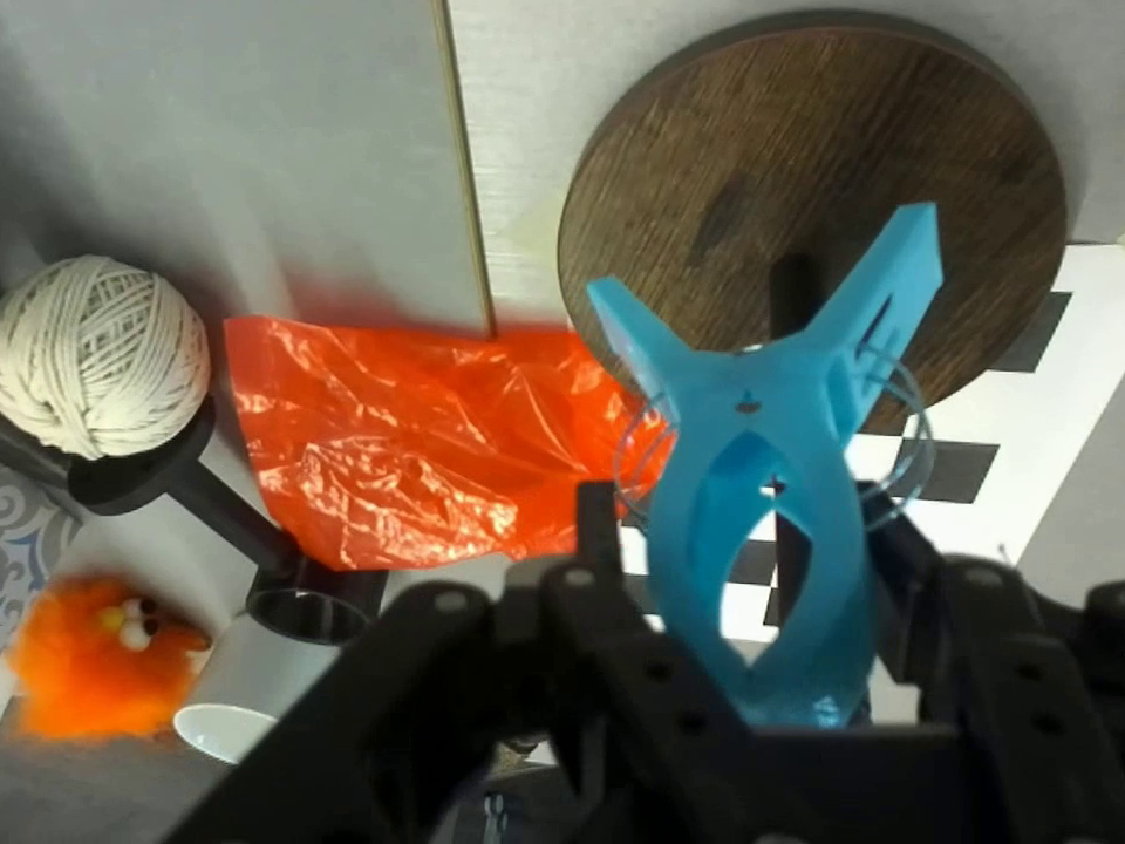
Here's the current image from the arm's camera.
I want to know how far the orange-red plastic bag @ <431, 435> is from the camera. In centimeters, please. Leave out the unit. 37.2
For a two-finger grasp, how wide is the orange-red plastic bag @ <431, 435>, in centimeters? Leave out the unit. 16.1
